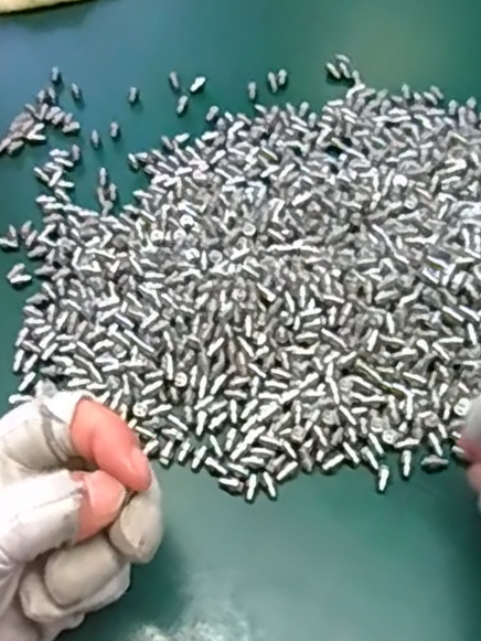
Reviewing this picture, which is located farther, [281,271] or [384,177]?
[384,177]

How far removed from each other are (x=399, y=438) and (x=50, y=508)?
0.479ft

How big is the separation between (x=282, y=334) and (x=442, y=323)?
2.60 inches

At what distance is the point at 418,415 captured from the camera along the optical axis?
30.4 cm

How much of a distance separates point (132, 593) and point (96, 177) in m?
0.215

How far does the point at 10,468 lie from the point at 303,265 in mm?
160

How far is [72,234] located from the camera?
0.368 m

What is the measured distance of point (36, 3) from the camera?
47.6cm

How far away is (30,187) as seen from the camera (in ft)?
1.284

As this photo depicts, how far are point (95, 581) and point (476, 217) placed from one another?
0.762ft

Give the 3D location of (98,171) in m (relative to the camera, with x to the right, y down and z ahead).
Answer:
(-0.073, -0.075, 0.396)

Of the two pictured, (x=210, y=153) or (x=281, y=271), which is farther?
(x=210, y=153)

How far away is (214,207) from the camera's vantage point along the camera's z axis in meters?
0.367

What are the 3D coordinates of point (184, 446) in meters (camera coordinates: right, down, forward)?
(-0.023, 0.051, 0.302)

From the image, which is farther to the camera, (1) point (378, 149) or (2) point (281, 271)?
(1) point (378, 149)

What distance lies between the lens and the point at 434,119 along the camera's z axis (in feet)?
1.320

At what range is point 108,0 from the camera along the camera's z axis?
48.4 cm

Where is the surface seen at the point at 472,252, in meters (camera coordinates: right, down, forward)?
(0.100, -0.028, 0.337)

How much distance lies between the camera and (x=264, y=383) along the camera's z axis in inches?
12.49

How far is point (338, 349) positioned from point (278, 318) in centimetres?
2.9

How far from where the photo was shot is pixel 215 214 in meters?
0.363
